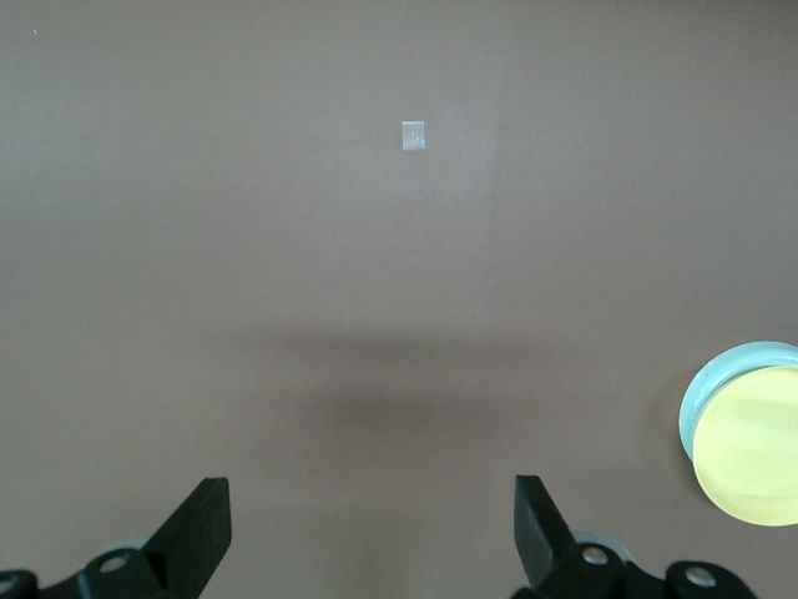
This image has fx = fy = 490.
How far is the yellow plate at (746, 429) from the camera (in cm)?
56.7
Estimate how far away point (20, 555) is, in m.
0.615
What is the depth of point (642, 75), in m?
0.507
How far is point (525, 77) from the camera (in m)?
0.511
